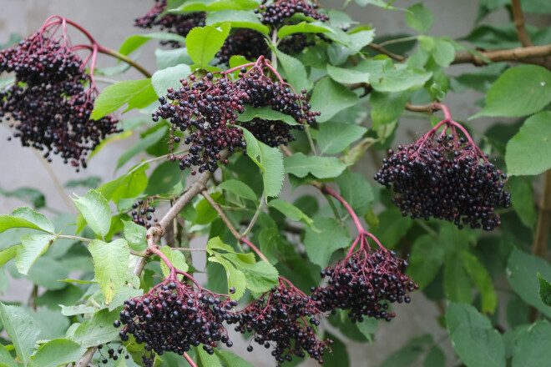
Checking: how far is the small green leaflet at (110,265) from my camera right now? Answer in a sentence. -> The small green leaflet at (110,265) has a depth from the camera of 87.5cm.
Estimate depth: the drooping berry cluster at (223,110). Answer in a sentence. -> In camera coordinates, the drooping berry cluster at (223,110) has a depth of 94.8cm.
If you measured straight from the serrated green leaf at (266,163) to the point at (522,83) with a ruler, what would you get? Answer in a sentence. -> The segment joining the serrated green leaf at (266,163) and the point at (522,83) has a length of 41.4cm.
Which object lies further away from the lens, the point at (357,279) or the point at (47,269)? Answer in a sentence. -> Out of the point at (357,279) and the point at (47,269), the one further from the camera is the point at (47,269).
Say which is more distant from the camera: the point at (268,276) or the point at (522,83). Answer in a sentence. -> In terms of distance to the camera, between the point at (268,276) and the point at (522,83) the larger belongs to the point at (522,83).
